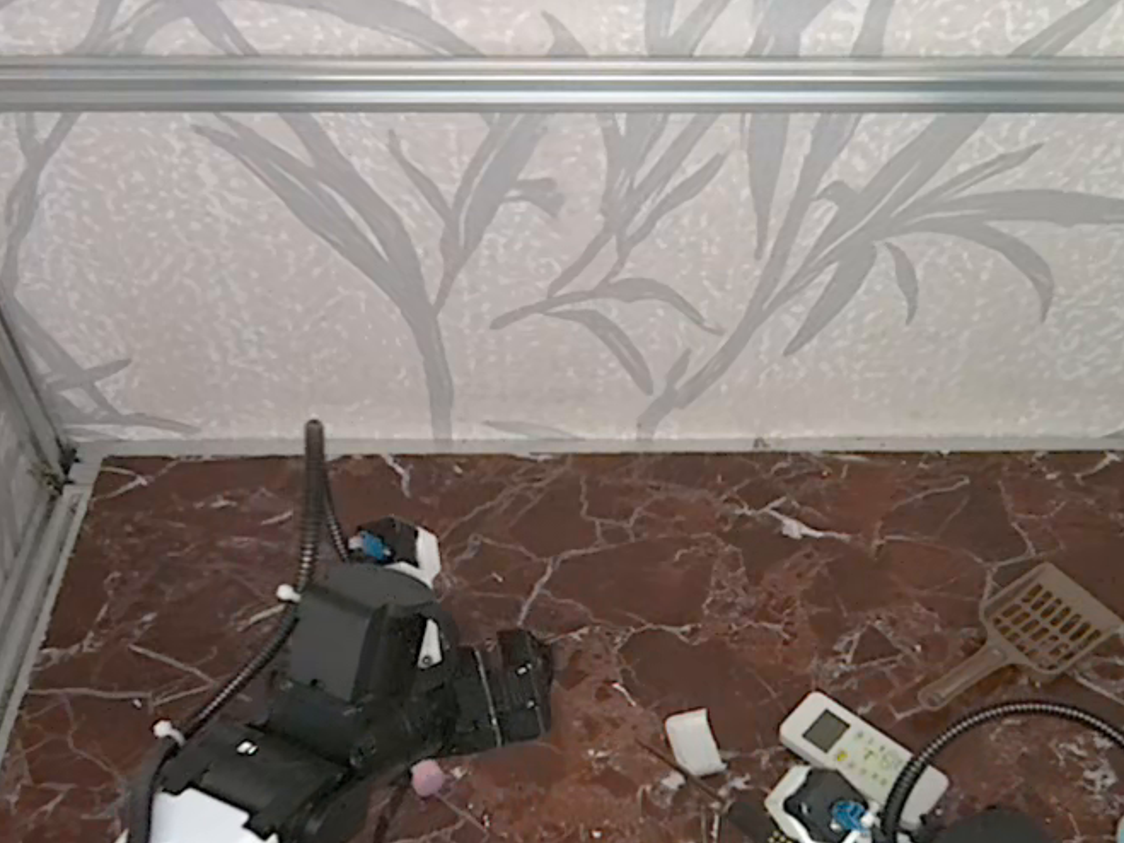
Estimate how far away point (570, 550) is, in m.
1.171
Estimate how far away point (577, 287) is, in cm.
115.0
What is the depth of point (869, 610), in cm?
113.0
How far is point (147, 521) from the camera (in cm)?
120.2
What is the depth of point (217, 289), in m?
1.147
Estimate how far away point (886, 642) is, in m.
1.109
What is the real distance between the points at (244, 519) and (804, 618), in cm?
53.6
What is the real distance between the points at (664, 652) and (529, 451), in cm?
27.8
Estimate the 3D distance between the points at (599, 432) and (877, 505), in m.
0.287
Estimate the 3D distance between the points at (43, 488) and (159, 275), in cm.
29.0
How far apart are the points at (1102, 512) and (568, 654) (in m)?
0.538
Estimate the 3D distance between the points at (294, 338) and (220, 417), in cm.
13.5
